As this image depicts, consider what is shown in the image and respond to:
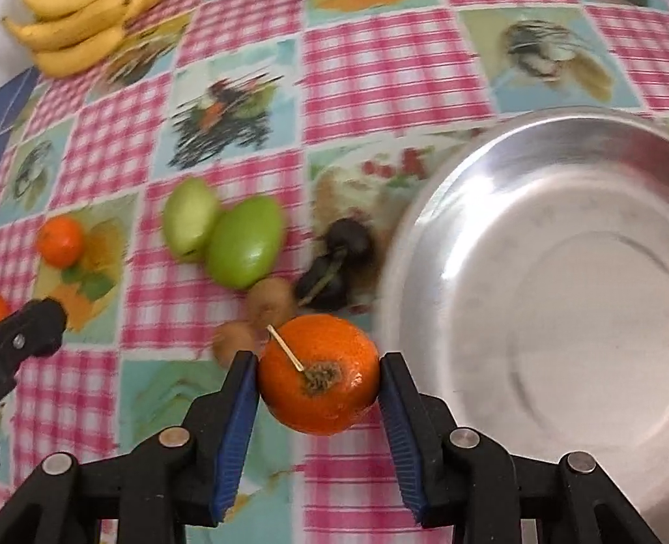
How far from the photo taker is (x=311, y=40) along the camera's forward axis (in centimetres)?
28.4

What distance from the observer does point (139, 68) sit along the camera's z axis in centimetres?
33.5

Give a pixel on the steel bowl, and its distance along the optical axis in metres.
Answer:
(601, 291), 0.174 metres

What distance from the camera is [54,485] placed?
0.187ft

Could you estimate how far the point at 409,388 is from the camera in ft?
0.335

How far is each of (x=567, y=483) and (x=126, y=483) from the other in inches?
3.48

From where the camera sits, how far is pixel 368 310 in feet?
0.662

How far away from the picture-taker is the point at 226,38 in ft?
1.026

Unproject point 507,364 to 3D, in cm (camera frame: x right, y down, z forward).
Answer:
(8.2, 4.4, 17.5)

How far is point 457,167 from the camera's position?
0.180m

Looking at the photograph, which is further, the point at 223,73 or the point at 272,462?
the point at 223,73

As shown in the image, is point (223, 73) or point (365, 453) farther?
point (223, 73)

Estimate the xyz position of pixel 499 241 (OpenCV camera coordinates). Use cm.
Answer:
(8.5, -1.5, 19.5)

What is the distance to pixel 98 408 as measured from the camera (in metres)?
0.216

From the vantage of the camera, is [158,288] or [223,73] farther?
[223,73]

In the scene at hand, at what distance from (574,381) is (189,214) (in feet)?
0.715

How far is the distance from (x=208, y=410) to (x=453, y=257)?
142 mm

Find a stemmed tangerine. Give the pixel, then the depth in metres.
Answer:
(316, 383), 0.107 metres

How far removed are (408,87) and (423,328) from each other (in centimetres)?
16.3
